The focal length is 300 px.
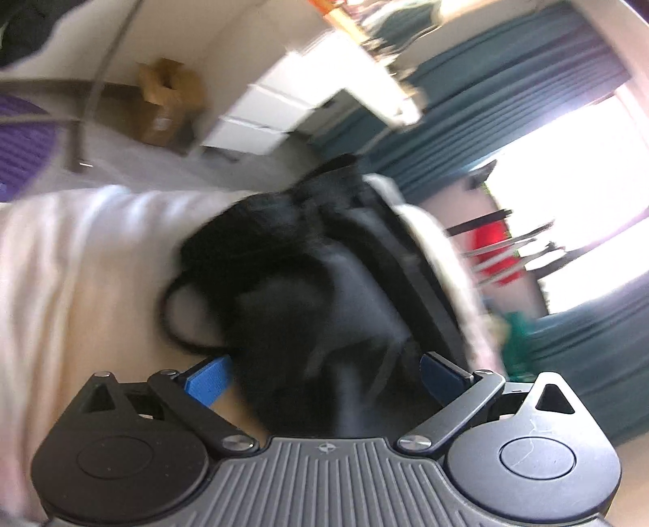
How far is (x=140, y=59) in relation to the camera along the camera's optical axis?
0.82 meters

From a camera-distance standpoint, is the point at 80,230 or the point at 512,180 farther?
the point at 512,180

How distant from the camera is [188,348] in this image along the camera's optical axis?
172 millimetres

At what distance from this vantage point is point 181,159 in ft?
3.40

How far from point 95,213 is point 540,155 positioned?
243.1cm

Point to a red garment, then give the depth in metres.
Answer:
(491, 251), 1.449 metres

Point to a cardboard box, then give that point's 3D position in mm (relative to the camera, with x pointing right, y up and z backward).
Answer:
(166, 101), at (-560, 624, -823)

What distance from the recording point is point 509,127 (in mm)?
1577

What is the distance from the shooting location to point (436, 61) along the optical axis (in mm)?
1678

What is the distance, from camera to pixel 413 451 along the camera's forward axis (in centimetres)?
5.8

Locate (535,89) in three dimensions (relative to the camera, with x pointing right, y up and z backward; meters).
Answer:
(1.443, 1.316, -1.412)

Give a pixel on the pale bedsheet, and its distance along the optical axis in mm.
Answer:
(81, 264), 137 mm

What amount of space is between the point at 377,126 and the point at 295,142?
584mm

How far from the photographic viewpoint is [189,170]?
1.05 m

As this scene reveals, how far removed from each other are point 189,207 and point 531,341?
207.4 cm

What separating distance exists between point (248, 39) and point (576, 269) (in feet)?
7.92

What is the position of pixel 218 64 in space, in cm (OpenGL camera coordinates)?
(-43.6, 86.5, -93.5)

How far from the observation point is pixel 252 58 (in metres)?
0.85

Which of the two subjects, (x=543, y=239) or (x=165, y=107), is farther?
(x=543, y=239)

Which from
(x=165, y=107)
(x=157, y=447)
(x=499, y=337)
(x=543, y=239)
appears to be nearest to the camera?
(x=157, y=447)
